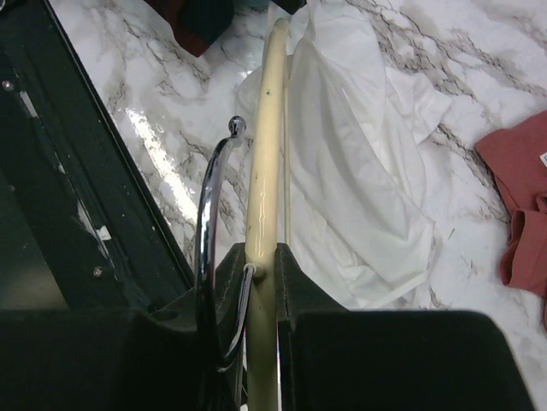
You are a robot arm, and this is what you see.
Depth-wise, how much farther is point <363, 70> than point <282, 244>?
That's about 7.6 inches.
Depth-wise, how much farther is point <414, 233> than point <238, 334>?
That's about 8.5 inches.
How much distance separates the camera from point <173, 99>?
Estimated at 14.7 inches.
Please tell me the depth of point <381, 112> as seen from the camera.
Looks like 12.9 inches.
Find the depth of point <497, 282>.
It's 13.4 inches away.
Could you work out the distance between point <381, 112> and point <238, 334>?
I'd say 11.3 inches.
